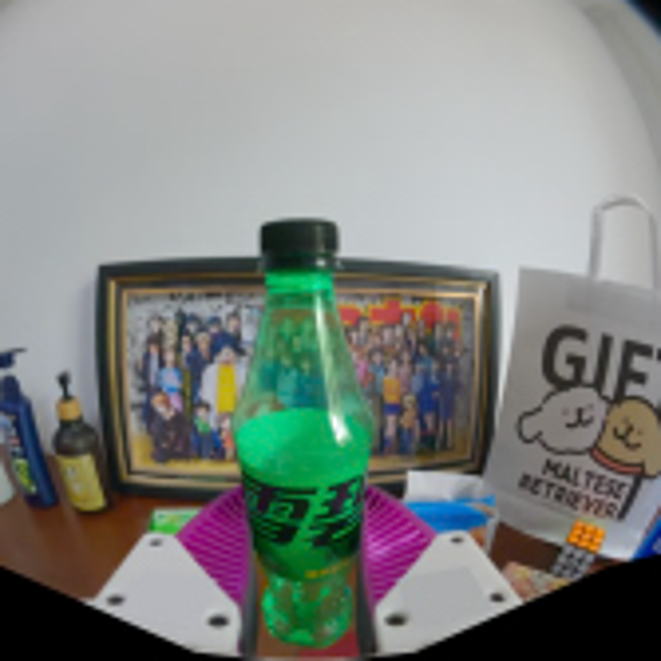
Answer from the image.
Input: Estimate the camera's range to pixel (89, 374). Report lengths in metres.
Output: 0.48m.
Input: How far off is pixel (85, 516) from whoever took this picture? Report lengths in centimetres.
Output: 35cm.
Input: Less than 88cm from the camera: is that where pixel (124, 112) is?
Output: Yes.
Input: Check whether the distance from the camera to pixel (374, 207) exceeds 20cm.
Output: Yes.
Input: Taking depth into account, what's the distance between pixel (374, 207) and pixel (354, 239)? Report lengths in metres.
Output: 0.06m.
